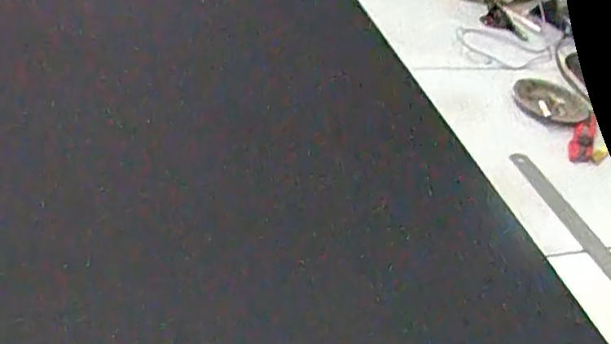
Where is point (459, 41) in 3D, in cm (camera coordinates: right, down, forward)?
(27.5, -23.4, 101.2)

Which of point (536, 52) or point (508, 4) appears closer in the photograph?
point (536, 52)

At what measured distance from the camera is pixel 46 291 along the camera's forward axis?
44.0 cm

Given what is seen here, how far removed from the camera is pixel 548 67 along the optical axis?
96.5 centimetres

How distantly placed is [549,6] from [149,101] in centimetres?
93.7

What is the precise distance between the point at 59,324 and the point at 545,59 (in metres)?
0.88

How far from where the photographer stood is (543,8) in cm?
109.6

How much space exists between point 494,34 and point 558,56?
12.5cm

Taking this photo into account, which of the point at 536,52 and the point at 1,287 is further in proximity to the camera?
the point at 536,52

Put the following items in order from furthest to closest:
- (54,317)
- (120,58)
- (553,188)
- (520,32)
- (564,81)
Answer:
(520,32), (564,81), (553,188), (54,317), (120,58)

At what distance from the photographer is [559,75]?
94.2 cm

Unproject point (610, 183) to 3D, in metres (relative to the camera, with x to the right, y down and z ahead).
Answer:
(0.426, 0.015, 0.789)

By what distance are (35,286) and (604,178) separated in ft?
2.38

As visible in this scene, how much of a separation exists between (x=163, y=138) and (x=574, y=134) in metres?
0.60

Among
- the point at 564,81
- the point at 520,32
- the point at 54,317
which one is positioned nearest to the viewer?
the point at 54,317

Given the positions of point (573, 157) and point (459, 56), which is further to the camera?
point (459, 56)

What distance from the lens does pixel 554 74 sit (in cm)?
94.3

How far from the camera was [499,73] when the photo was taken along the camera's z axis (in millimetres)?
923

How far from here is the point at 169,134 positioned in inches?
18.82

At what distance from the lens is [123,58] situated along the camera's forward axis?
0.39 metres

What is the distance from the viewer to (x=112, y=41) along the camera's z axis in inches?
14.49

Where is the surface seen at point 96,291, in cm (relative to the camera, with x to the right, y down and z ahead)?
(-17.3, 9.9, 46.9)

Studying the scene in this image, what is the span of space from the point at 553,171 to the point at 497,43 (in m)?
0.34
